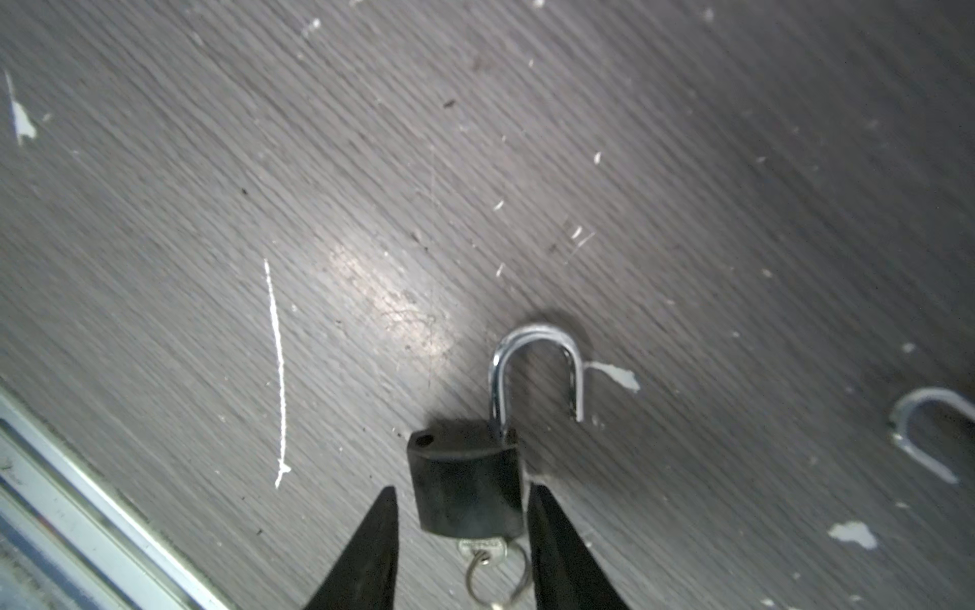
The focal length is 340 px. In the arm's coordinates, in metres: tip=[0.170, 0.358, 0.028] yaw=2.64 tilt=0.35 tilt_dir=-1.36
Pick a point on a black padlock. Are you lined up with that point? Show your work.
Black padlock: pixel (465, 462)
Where the gripper would land: (462, 502)
Error right in the image ≈ 0.001 m
Error up in the image ≈ 0.011 m
Image right, in the arm's axes = (cos(yaw), sin(yaw)) = (cos(2.64), sin(2.64)) = (-0.877, 0.481)
Image up, in the arm's axes = (-sin(yaw), cos(yaw)) = (-0.481, -0.877)
Move = error right × image right + error up × image up = 0.001 × (-0.877, 0.481) + 0.011 × (-0.481, -0.877) = (-0.006, -0.009) m
New position = tip + move = (0.170, 0.358) + (-0.006, -0.009) = (0.164, 0.349) m
Length of the move = √((-0.006)² + (-0.009)²) = 0.011 m
Lined up (within 0.02 m)? 0.011 < 0.02, so yes
